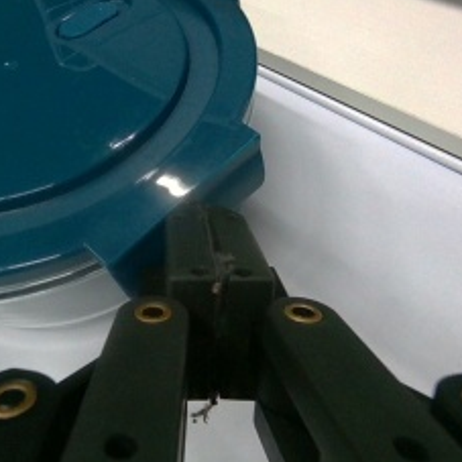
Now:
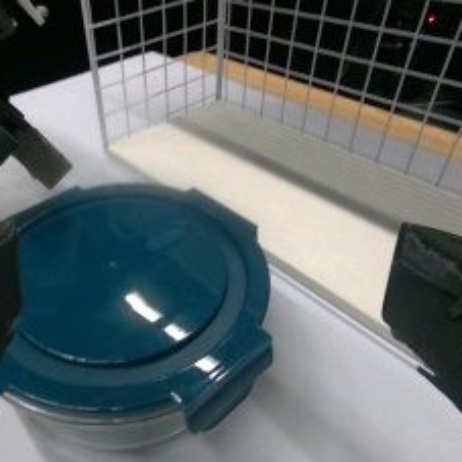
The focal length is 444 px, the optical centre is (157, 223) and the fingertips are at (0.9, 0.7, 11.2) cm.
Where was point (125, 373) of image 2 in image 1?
[21, 216]
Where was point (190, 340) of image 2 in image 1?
[124, 156]
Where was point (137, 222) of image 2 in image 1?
[51, 1]
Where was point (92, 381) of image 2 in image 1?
out of view
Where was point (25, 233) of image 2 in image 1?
out of view
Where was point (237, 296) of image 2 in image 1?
[202, 84]
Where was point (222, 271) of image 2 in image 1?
[180, 52]
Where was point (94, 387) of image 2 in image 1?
out of view
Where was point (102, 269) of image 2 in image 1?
out of view
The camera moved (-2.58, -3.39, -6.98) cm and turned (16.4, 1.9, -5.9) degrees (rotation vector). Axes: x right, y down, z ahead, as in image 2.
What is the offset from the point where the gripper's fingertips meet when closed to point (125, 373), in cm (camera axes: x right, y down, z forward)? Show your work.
Same point in image 1: (21, 216)
Lens distortion: small
Without the rotation = (21, 216) rotated by (-16.4, -1.9, 5.9) degrees = (-5, 331)
Shift in x = -5 - 125 = -130 px
Pixels from centre = -5 - 157 = -162 px
Depth = (focal length · move right - pixels from centre · move ahead) / shift = (444 · (-2.58) - (-162) · (-6.98)) / (-130) = (-1145.52 - 1130.76) / (-130) = -2276.28 / (-130) = 17.5 cm
Right of the camera = (x - centre x) · depth / focal length = (125 - 157) · 17.5 / 444 = -1.3 cm
Down from the camera = (y - centre y) · depth / focal length = (373 - 223) · 17.5 / 444 = 5.9 cm
From the fingertips = (right, down, depth) - fingertips = (-1.3, 5.9, 17.5) - (0.9, 0.7, 11.2) = (-2.2, 5.2, 6.3) cm
Would closing now pinch that exact spot? no
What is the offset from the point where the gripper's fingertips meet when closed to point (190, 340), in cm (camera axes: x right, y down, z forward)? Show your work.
Same point in image 1: (124, 156)
Lens distortion: small
Without the rotation = (124, 156) rotated by (-16.4, -1.9, 5.9) degrees = (110, 280)
Shift in x = 110 - 190 = -80 px
Pixels from centre = 110 - 157 = -47 px
Depth = (focal length · move right - pixels from centre · move ahead) / shift = (444 · (-2.58) - (-47) · (-6.98)) / (-80) = (-1145.52 - 328.06) / (-80) = -1473.58 / (-80) = 18.4 cm
Right of the camera = (x - centre x) · depth / focal length = (190 - 157) · 18.4 / 444 = 1.4 cm
Down from the camera = (y - centre y) · depth / focal length = (340 - 223) · 18.4 / 444 = 4.8 cm
From the fingertips = (right, down, depth) - fingertips = (1.4, 4.8, 18.4) - (0.9, 0.7, 11.2) = (0.5, 4.1, 7.2) cm
Would closing now pinch that exact spot? no
